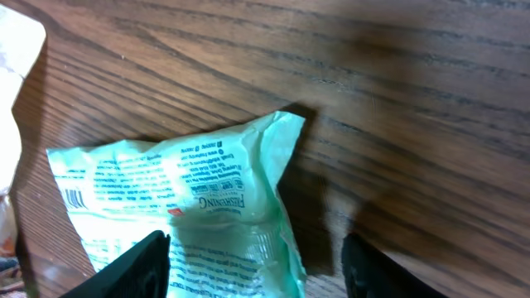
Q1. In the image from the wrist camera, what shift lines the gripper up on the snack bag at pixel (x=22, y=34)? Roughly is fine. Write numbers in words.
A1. Five inches left, three inches up.

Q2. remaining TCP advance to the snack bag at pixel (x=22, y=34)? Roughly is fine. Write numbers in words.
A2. Three inches.

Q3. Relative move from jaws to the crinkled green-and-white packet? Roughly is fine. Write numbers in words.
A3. One inch left, one inch up, zero inches forward.

